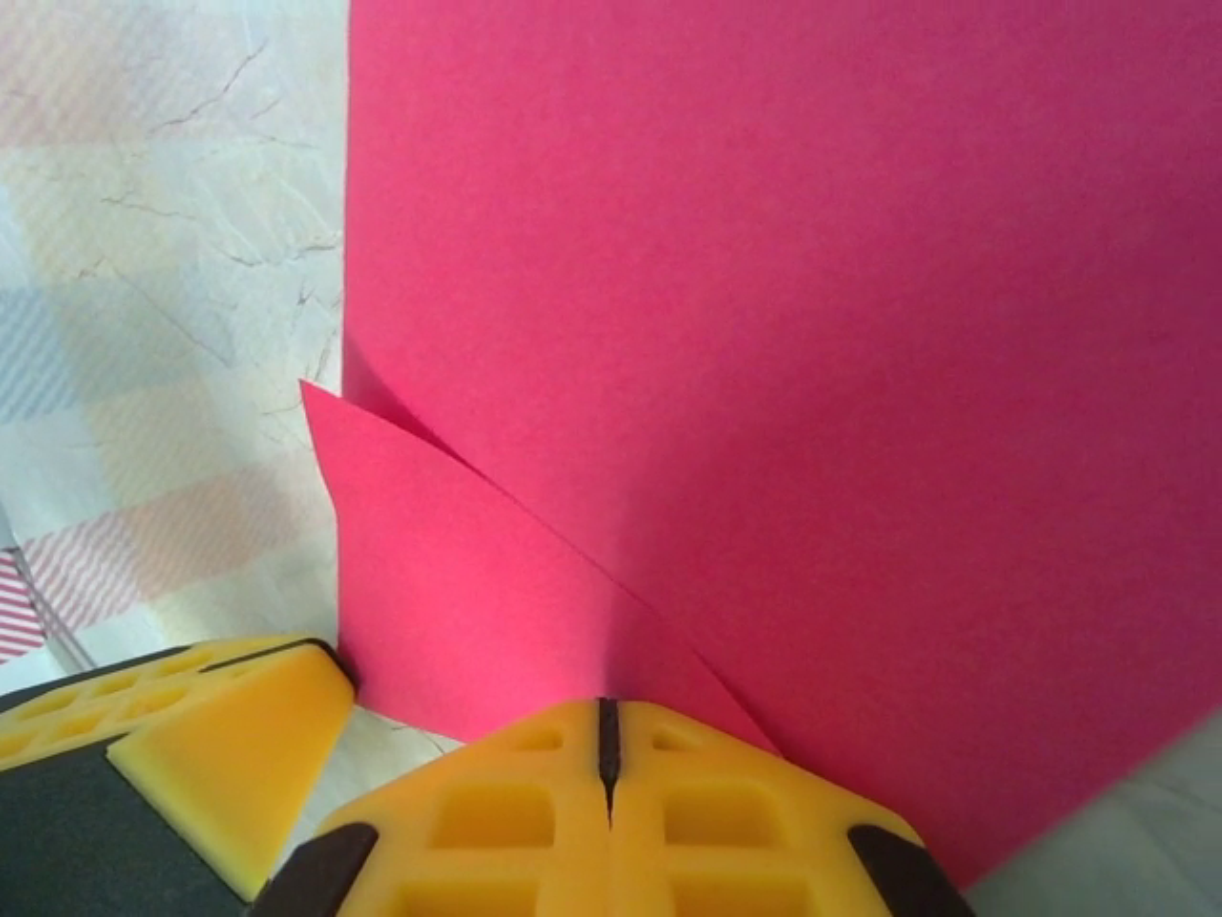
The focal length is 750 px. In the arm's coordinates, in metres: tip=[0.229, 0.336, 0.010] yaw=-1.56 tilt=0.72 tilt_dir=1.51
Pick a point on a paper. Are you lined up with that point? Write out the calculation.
Paper: at (802, 325)
Spot straight below the gripper: (624, 734)
Gap right in the picture ~ 0.020 m
Gap up in the picture ~ 0.056 m
Picture right, in the arm's axes = (cos(yaw), sin(yaw)) = (cos(-1.56), sin(-1.56)) = (0.011, -1.000)
Picture up, in the arm's axes = (-sin(yaw), cos(yaw)) = (1.000, 0.011)
Move = gap right * picture right + gap up * picture up = 0.020 * (0.011, -1.000) + 0.056 * (1.000, 0.011) = (0.056, -0.019) m
Target = tip + move = (0.229, 0.336) + (0.056, -0.019) = (0.285, 0.317) m
Distance to move = sqrt(0.056**2 + (-0.019)**2) = 0.059 m
Lined up (within 0.02 m)? 0.059 >= 0.02, so no
